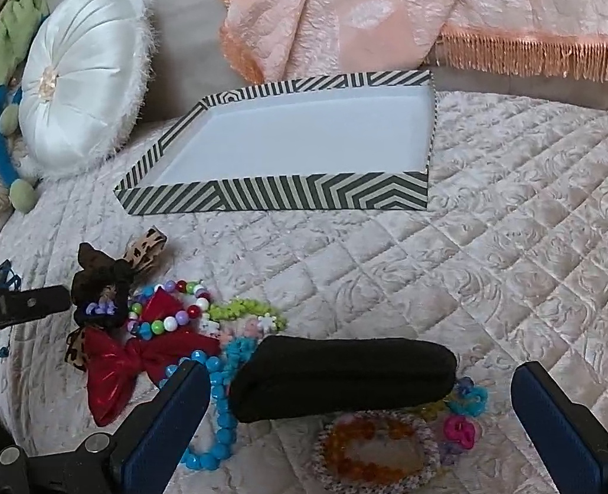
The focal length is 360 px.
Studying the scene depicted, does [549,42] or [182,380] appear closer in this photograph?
[182,380]

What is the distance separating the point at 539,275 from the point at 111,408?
29.8 cm

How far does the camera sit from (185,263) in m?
0.303

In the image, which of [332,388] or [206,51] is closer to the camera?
[332,388]

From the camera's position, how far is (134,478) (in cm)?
6.2

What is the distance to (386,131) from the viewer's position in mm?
363

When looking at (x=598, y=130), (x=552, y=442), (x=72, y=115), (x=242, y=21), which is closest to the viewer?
(x=552, y=442)

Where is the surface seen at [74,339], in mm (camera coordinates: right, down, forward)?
(-185, 69, 241)

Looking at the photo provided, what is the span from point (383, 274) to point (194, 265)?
6.17 inches

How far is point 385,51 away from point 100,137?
0.457 m

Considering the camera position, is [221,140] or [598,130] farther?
[221,140]

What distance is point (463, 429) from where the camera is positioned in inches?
5.72

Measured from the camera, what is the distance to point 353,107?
0.423 m

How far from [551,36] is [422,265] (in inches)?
13.04

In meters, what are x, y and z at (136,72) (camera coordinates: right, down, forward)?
(-0.277, -0.279, 0.495)

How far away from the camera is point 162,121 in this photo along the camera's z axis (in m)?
0.628

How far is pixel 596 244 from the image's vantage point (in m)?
0.203

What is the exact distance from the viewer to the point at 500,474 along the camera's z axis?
129mm

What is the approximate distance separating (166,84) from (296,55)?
0.965ft

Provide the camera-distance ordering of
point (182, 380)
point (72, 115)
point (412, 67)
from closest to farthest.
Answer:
point (182, 380) < point (412, 67) < point (72, 115)

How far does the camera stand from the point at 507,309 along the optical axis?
0.636 feet

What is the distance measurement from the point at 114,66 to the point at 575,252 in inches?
25.11

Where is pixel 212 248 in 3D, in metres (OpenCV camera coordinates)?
(-0.079, 0.001, 0.307)
